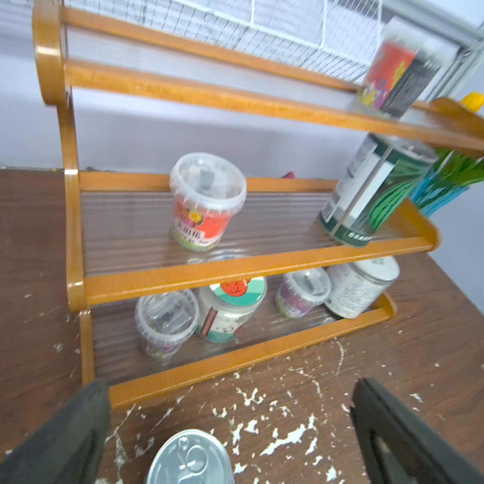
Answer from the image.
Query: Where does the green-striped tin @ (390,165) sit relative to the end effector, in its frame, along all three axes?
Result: 6.5 inches to the right, then 1.0 inches up, then 8.6 inches forward
